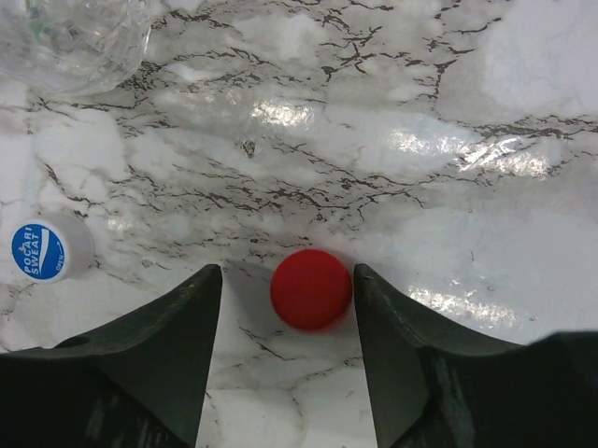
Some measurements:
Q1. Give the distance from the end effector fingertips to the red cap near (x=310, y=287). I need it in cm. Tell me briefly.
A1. The red cap near (x=310, y=287) sits 1.3 cm from the gripper's fingertips.

